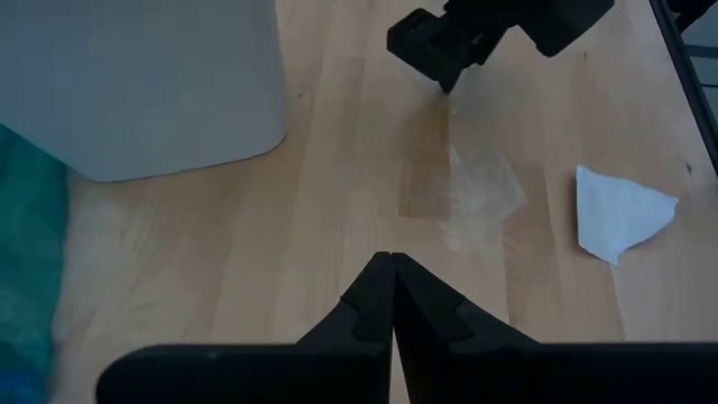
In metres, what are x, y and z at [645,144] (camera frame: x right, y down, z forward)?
(0.266, -0.057, 0.335)

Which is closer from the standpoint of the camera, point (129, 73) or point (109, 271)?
point (129, 73)

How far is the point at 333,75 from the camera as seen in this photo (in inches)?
14.17

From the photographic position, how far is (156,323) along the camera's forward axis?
25.6cm

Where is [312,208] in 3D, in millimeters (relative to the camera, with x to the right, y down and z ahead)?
(-40, 2, 298)

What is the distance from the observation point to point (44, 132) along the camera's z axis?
237 mm

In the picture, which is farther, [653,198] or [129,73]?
[653,198]

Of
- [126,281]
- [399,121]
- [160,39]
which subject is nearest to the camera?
[160,39]

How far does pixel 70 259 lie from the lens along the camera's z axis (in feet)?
0.90

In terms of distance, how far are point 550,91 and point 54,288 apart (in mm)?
457

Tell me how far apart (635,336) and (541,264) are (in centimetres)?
8.0

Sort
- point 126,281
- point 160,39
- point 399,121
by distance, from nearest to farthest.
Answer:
point 160,39 < point 126,281 < point 399,121

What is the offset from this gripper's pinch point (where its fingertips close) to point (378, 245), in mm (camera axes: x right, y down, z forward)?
(4, 12, 176)

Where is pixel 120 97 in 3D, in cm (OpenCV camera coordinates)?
(-15.2, -6.8, 22.7)

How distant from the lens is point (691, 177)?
32.1cm

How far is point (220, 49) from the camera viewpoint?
21.3 centimetres

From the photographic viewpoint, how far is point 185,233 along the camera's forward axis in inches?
11.21

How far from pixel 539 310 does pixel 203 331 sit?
243 mm

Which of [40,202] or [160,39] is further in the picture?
[40,202]

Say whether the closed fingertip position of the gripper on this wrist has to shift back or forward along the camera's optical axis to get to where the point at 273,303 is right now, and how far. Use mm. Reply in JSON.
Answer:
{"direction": "forward", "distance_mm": 155}

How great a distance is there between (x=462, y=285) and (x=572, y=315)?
0.08 m

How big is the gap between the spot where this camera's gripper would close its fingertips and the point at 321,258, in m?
0.18

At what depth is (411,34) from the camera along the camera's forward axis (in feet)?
0.90

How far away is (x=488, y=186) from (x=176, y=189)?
263 mm

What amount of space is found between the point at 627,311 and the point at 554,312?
0.06 metres

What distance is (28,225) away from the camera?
0.869 ft

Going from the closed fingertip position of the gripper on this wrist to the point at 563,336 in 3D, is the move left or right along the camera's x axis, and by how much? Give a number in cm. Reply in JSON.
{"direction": "right", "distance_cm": 13.6}
